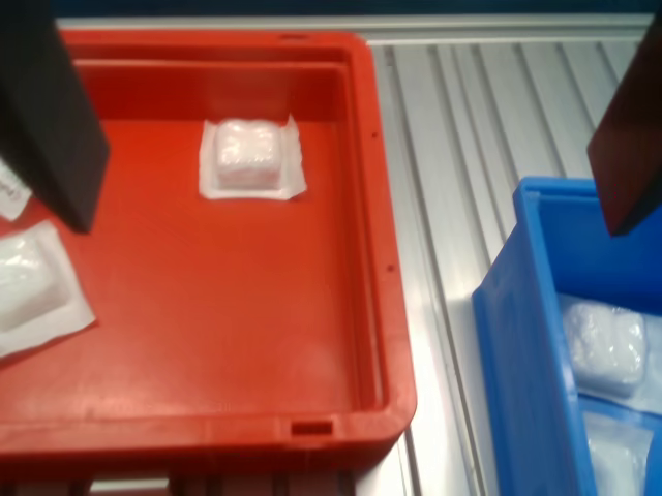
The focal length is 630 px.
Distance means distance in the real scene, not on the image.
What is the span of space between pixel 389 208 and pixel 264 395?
14.4 centimetres

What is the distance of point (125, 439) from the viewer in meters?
0.314

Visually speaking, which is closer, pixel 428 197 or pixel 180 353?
pixel 180 353

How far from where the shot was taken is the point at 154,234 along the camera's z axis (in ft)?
1.503

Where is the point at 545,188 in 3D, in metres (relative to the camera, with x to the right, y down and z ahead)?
(0.119, -0.029, 0.352)

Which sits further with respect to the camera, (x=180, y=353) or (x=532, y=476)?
(x=180, y=353)

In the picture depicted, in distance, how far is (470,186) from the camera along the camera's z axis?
0.505 metres

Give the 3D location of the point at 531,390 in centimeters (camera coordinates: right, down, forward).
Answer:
(10.9, 8.1, 34.7)

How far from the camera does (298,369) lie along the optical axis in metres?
0.417

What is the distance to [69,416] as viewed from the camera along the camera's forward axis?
391 millimetres

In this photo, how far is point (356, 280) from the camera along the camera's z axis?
0.421m

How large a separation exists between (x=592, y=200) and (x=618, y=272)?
9.6 cm

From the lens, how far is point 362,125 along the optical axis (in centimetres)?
42.6

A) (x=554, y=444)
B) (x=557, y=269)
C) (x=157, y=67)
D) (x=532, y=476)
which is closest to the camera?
(x=554, y=444)

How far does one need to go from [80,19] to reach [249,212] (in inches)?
9.92

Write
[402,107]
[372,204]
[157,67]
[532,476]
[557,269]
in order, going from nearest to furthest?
[532,476]
[372,204]
[557,269]
[157,67]
[402,107]

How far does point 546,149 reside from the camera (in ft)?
1.740

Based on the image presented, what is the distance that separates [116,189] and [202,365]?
15.5cm

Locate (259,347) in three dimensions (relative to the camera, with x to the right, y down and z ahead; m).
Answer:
(-0.048, 0.071, 0.422)

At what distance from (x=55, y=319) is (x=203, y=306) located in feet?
0.309

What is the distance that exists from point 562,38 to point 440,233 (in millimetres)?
256

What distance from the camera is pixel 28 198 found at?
442mm

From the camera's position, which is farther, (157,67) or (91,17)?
(91,17)
